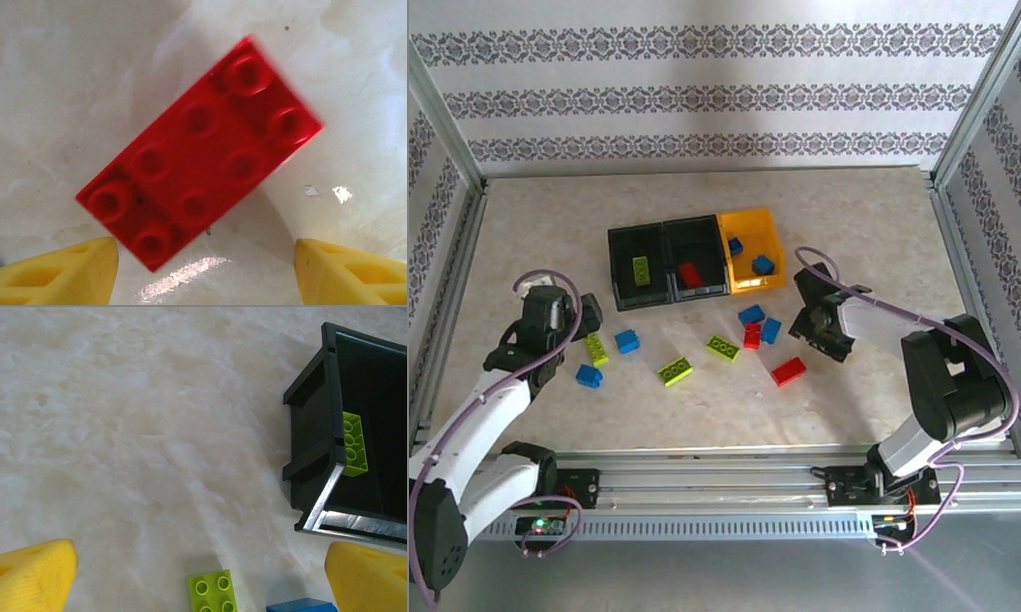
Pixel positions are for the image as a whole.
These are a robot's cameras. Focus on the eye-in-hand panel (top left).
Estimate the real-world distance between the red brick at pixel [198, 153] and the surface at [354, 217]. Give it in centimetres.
6.5 cm
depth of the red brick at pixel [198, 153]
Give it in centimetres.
6.6 cm
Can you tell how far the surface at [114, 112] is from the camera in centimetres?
8.8 cm
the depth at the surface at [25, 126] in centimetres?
9.0 cm
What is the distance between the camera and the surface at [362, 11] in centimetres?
7.6 cm
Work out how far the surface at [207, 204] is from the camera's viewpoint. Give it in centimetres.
6.9 cm
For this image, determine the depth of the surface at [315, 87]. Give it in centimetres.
8.2 cm
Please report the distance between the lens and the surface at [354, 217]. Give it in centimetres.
9.0 cm
